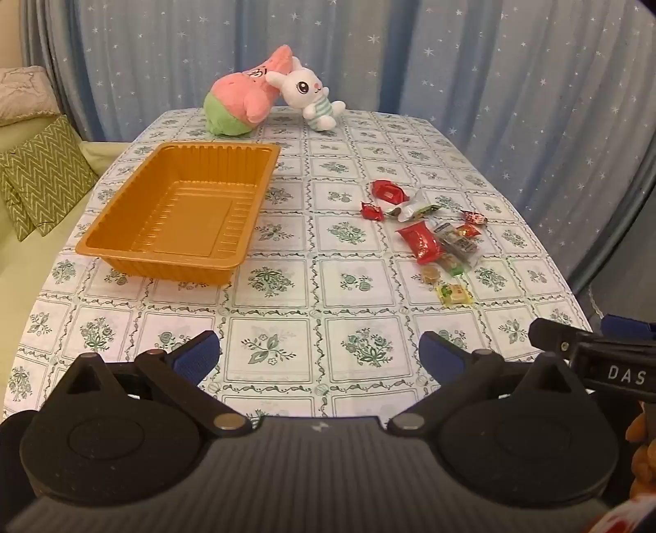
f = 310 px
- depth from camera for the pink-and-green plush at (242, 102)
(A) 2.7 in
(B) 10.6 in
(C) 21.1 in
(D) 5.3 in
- C
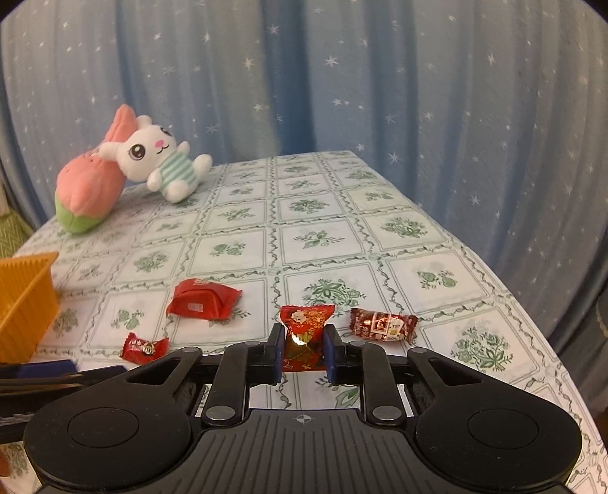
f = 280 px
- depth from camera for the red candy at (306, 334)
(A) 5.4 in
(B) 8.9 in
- A
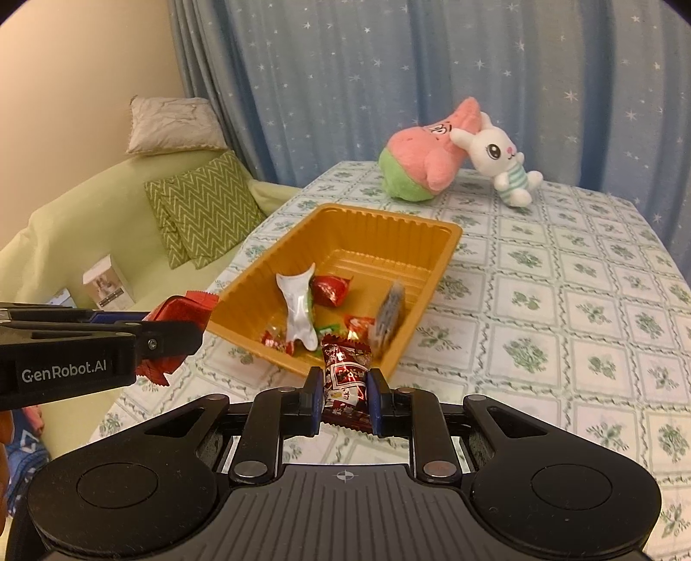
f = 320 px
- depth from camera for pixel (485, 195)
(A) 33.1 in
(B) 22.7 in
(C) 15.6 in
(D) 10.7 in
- B
